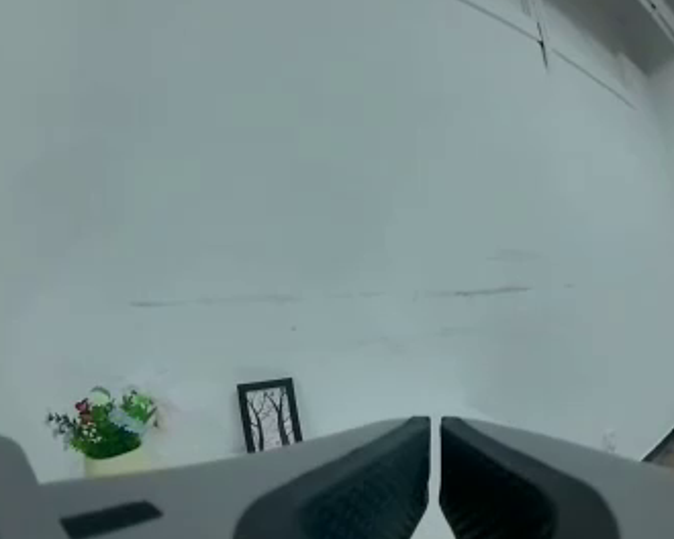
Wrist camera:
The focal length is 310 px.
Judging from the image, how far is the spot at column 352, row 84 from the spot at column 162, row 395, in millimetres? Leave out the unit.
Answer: 841
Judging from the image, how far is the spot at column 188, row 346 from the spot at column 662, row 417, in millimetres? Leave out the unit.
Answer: 2251
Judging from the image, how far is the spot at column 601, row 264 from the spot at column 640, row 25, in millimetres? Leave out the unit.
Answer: 2332
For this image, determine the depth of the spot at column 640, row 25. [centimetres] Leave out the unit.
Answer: 124.4
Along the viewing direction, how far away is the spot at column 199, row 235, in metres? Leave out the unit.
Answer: 0.653
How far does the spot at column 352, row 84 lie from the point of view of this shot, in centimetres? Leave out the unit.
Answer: 75.3
